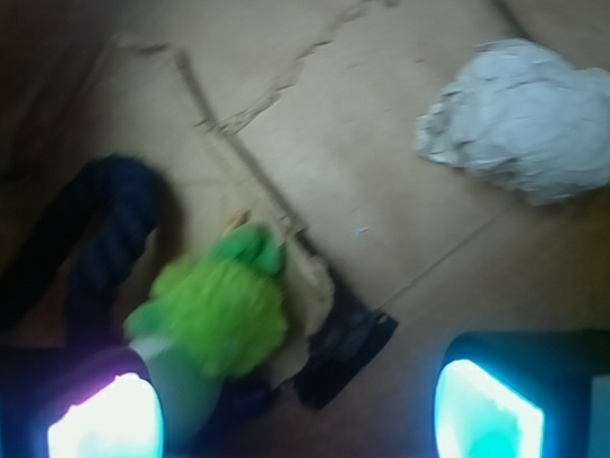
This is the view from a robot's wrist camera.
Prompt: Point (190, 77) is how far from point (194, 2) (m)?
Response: 0.033 meters

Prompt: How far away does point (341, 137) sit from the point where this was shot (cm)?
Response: 15.2 centimeters

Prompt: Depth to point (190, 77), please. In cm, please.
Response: 16.4 centimeters

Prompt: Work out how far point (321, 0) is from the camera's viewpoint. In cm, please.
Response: 14.9 centimeters

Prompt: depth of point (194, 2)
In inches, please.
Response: 6.3 inches

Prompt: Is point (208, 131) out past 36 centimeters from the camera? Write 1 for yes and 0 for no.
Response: 0

